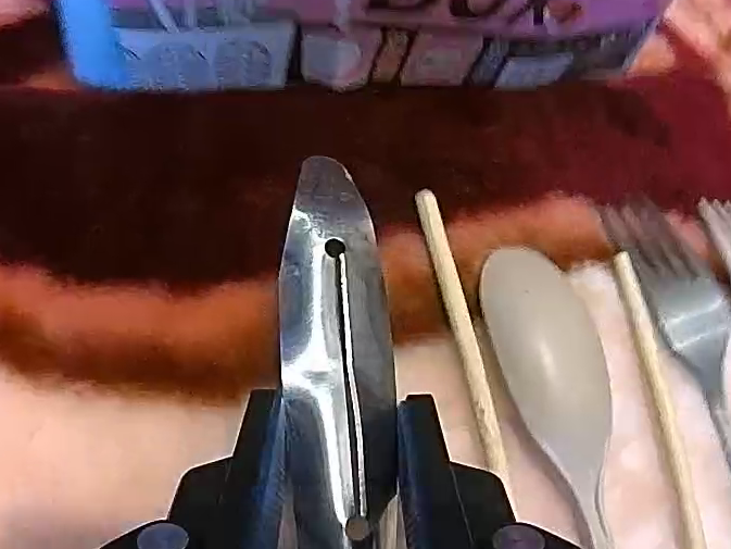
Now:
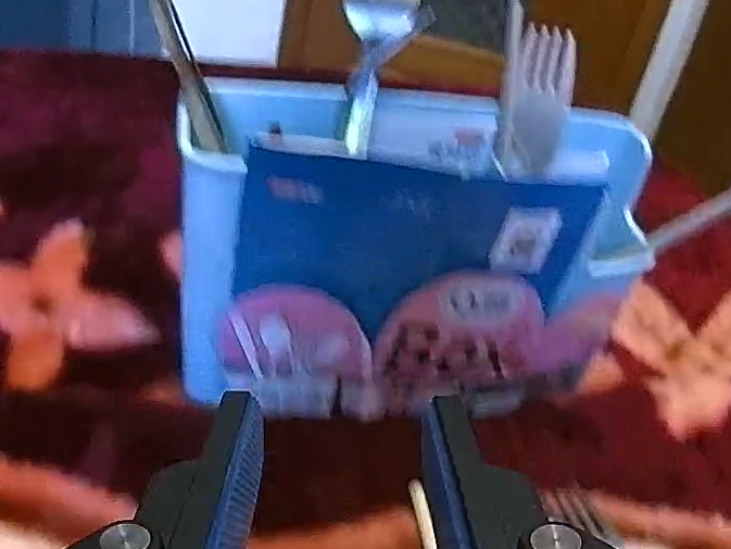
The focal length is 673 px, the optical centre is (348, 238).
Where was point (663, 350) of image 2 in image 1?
[718, 40]
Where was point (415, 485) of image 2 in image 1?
[426, 197]
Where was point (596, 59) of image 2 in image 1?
out of view
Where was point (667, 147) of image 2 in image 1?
out of view
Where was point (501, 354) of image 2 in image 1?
out of view
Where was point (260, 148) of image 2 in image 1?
out of view
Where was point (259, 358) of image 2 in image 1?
out of view
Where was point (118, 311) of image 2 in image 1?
out of view
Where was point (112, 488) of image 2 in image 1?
out of view
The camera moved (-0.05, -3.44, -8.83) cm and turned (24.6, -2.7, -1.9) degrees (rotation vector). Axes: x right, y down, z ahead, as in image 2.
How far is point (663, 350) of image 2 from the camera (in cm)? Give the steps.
Same point in image 1: (718, 40)
Lens distortion: too large to triangulate
Estimated depth ≈ 36.0 cm
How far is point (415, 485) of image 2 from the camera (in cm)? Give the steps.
Same point in image 1: (426, 197)
Lens distortion: too large to triangulate
Estimated depth ≈ 23.8 cm
